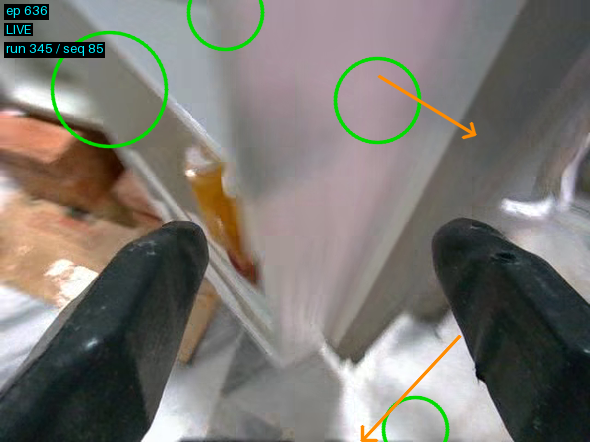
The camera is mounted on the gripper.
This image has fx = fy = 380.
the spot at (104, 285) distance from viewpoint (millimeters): 64
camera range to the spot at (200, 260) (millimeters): 98
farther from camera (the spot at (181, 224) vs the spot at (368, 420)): spot at (368, 420)
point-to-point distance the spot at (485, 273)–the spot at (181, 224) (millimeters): 71
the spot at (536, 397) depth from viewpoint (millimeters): 63
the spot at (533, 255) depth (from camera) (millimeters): 75
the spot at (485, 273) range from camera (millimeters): 76
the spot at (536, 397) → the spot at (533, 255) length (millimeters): 27
